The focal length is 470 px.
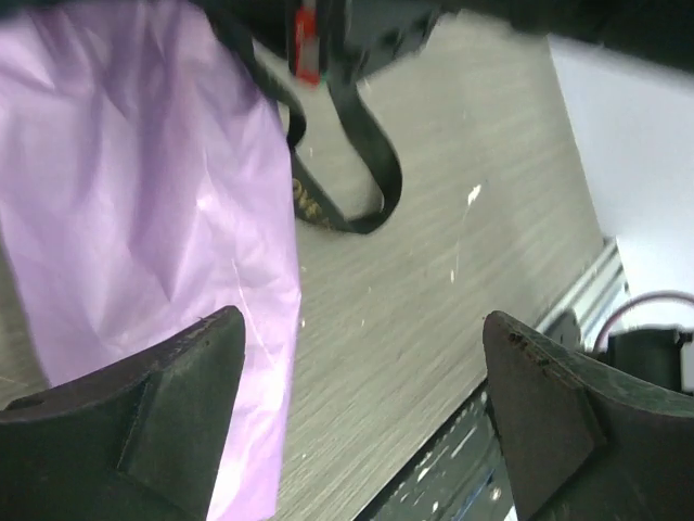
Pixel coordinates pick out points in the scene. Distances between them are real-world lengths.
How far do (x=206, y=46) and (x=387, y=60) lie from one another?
81 mm

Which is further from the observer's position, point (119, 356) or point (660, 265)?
point (660, 265)

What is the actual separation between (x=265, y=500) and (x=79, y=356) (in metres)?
0.114

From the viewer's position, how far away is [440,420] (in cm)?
36.1

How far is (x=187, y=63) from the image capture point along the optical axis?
18.7cm

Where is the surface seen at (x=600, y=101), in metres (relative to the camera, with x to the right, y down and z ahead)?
(0.329, -0.206, 0.590)

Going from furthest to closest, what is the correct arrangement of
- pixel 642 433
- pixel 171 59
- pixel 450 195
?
1. pixel 450 195
2. pixel 171 59
3. pixel 642 433

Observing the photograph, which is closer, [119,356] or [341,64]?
[341,64]

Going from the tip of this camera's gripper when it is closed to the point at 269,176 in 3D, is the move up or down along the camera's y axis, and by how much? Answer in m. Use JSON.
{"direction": "up", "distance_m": 0.058}

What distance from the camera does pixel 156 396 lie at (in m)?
0.089

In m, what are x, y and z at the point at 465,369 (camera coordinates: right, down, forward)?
(0.101, 0.092, 0.390)

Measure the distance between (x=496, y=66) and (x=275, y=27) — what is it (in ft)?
1.334

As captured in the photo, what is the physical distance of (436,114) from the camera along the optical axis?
0.413m

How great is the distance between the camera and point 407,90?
389 mm

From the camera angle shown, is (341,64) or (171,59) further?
(171,59)

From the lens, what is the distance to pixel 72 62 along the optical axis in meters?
0.177

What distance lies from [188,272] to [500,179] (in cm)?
36.3

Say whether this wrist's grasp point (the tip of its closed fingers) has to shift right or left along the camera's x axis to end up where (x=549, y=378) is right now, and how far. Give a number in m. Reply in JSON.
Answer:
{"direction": "right", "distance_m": 0.035}

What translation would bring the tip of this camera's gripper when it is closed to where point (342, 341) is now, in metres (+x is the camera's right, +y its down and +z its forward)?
(-0.008, 0.034, 0.159)

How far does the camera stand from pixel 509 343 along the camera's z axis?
11.7 cm

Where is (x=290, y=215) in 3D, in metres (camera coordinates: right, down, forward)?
(-0.028, -0.023, 0.239)

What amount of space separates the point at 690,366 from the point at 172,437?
38.0cm

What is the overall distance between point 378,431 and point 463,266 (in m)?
0.165

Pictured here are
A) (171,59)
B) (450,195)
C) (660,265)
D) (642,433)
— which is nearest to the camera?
(642,433)

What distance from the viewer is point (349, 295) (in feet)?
1.045

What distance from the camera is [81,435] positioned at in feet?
0.219

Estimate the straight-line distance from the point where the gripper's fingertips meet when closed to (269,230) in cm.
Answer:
9.5
